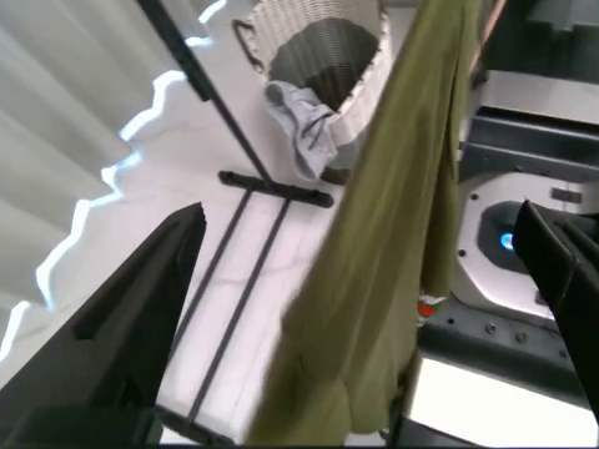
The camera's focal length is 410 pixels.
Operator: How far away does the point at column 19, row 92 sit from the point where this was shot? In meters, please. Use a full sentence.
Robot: The depth of the point at column 19, row 92 is 1.184 m.
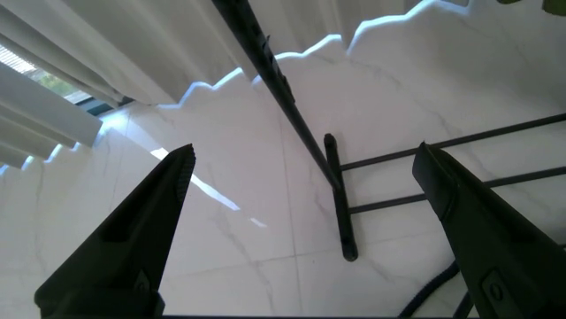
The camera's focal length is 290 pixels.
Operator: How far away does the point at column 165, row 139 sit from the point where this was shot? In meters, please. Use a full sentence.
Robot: The depth of the point at column 165, row 139 is 1.273 m.
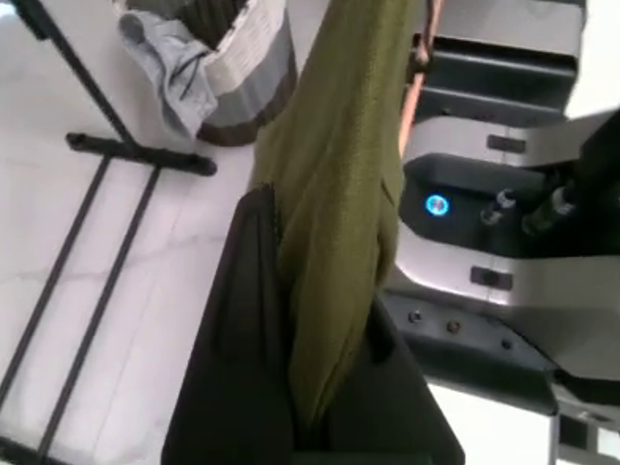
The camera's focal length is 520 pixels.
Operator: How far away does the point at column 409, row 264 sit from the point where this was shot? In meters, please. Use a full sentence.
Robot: The depth of the point at column 409, row 264 is 0.361 m.
